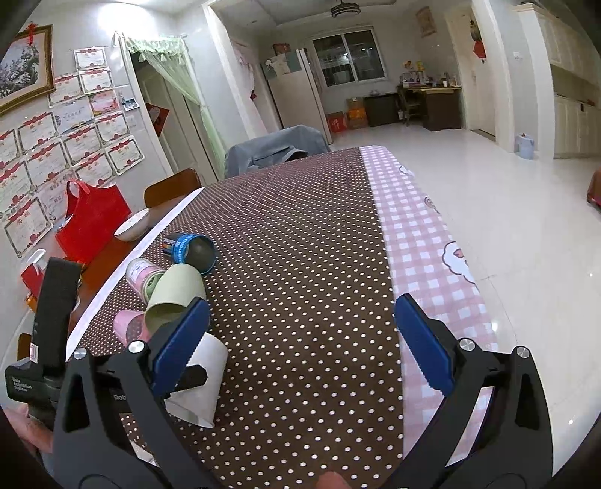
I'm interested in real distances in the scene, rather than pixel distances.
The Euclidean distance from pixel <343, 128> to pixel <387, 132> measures 1.10 m.
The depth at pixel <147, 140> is 1.31 m.
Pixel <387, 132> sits 3.37 m from the camera.
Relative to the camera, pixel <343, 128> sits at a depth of 4.21 m.
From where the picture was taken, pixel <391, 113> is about 3.75 m away.
